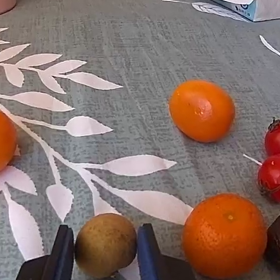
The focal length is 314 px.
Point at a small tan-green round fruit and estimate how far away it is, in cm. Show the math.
Pixel: (105, 245)
Edge pixels: (105, 213), (105, 278)
Size in the image = 278 - 213 = 65 px
Real size: about 2.7 cm
Distance = focal length * real size / size in the image = 314 * 2.7 / 65 = 13.0 cm
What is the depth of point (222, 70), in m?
0.257
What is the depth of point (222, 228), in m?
0.122
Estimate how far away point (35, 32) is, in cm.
28.9
